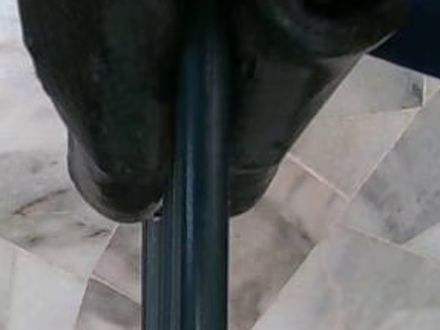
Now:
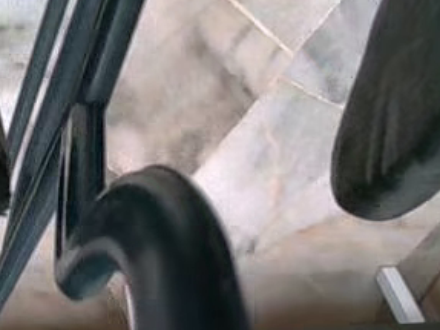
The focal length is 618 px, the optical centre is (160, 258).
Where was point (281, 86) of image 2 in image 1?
[340, 230]
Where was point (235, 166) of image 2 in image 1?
[297, 313]
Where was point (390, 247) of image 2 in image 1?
out of view
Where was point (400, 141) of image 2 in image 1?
on the gripper
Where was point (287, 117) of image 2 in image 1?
[349, 260]
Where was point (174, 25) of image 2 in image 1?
hidden
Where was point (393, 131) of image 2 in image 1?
on the gripper
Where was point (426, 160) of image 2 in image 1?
on the gripper
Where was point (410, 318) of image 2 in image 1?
out of view
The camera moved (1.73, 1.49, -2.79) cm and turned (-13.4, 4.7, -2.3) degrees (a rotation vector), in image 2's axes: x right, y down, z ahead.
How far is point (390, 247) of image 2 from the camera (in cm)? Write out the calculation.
Match in image 1: out of view, so can't triangulate
Depth by eye ≈ 137.8 cm
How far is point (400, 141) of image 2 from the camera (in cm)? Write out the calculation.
Match in image 1: it moves with the camera, so can't triangulate
Depth by eye ≈ 8.0 cm
